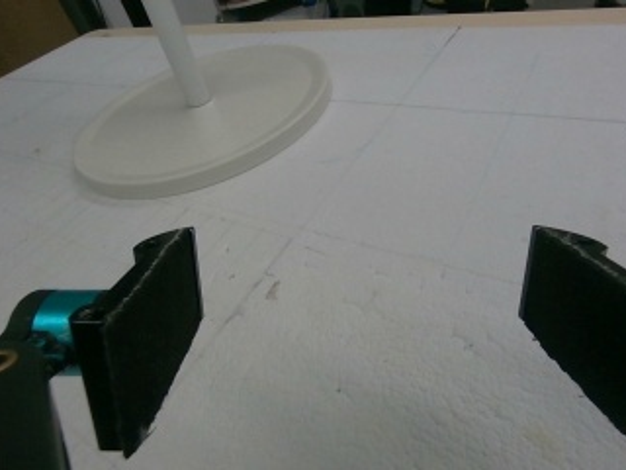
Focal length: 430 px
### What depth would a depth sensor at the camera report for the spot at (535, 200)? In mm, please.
192 millimetres

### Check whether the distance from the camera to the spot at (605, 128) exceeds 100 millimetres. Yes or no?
yes

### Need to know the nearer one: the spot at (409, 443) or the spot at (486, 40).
the spot at (409, 443)

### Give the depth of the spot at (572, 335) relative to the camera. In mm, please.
83 millimetres

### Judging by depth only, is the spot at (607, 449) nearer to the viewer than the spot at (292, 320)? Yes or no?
yes

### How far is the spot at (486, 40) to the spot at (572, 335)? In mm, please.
307 millimetres

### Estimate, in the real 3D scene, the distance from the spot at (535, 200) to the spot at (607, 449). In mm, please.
108 millimetres

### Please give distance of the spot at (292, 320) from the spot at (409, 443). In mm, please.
66 millimetres

